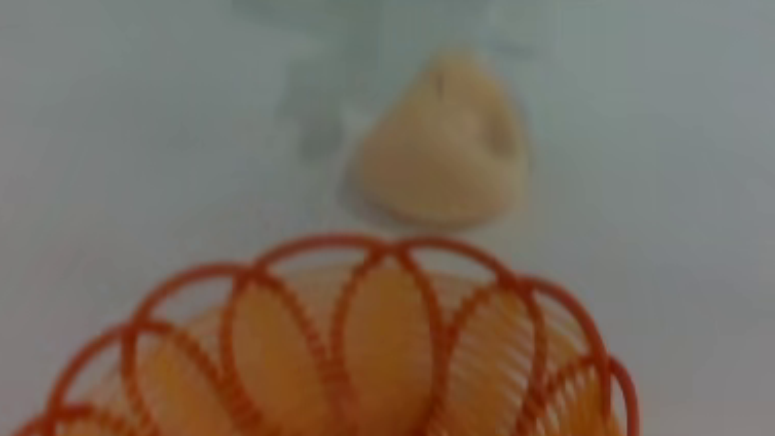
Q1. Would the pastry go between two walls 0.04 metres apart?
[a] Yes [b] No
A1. [b] No

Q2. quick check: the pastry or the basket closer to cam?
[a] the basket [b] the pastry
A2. [a] the basket

